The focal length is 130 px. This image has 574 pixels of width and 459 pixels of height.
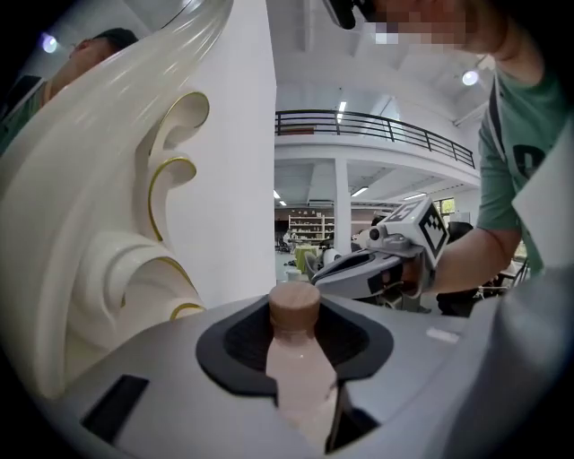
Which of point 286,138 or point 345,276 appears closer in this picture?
point 345,276

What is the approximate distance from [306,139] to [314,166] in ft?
2.19

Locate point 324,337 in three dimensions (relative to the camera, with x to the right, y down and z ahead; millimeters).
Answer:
(26, 82, 84)

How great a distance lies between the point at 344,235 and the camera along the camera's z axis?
2352 mm

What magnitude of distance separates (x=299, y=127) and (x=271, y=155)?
8.790 feet

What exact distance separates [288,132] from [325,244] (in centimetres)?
259.0

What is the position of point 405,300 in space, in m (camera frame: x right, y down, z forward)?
(0.150, 0.093, 0.130)

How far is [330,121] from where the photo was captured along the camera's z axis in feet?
8.22

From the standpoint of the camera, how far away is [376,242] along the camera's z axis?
0.581ft

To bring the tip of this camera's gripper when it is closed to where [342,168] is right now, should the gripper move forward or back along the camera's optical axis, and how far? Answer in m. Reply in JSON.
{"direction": "forward", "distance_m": 2.221}

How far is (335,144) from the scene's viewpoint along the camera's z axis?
2299 mm

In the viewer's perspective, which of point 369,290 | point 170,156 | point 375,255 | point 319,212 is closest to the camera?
point 170,156

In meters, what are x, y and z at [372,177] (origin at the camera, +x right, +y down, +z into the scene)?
(2.436, -1.490, 3.453)

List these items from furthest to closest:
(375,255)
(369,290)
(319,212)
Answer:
(319,212) > (375,255) > (369,290)

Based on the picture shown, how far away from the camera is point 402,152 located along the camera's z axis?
219.3cm

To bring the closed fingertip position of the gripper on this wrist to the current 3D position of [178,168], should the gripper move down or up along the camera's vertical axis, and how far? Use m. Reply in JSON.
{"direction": "up", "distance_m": 0.096}

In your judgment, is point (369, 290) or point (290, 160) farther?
point (290, 160)

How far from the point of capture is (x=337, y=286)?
13.6cm

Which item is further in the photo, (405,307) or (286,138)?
(286,138)

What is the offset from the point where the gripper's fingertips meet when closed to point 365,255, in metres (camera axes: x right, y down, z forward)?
(0.099, -0.016, 0.063)

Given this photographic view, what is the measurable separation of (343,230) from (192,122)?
2.51 m

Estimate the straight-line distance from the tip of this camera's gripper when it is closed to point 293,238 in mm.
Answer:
5755

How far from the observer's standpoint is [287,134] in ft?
8.43

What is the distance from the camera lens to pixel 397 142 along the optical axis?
7.146ft

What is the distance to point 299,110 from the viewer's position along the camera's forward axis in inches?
97.93

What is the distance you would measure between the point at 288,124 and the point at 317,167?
1.20m

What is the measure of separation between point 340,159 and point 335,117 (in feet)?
3.90
